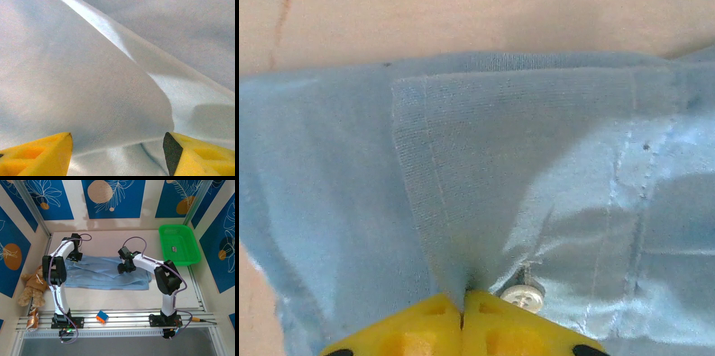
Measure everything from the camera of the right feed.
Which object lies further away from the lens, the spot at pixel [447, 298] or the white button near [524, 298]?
That's the white button near [524, 298].
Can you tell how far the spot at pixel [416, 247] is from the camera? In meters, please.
I'd estimate 0.123 meters.
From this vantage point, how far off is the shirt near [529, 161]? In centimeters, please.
Depth: 10.3 centimeters.
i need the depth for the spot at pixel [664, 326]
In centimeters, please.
Depth: 12.5 centimeters.
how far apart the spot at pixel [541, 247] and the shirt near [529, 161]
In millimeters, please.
Best guess: 30 millimeters.
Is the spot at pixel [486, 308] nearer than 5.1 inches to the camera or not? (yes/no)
Yes
